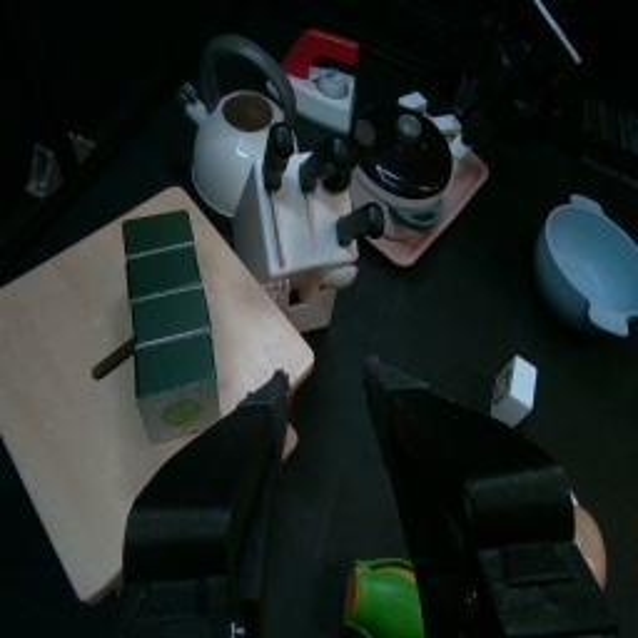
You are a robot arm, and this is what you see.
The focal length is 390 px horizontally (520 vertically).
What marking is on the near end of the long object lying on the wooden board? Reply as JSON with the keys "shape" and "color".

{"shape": "circle", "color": "green"}

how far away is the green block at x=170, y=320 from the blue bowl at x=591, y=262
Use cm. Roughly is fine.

about 50 centimeters

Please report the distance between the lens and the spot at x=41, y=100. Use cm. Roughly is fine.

about 40 centimeters

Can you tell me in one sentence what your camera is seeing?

My gripper is over a dark surface scattered with what look like toy kitchen items, including a kettle, a knife block, a lidded pot, a bowl and a wooden board.

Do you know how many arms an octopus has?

An octopus has eight arms.

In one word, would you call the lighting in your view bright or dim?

Dim

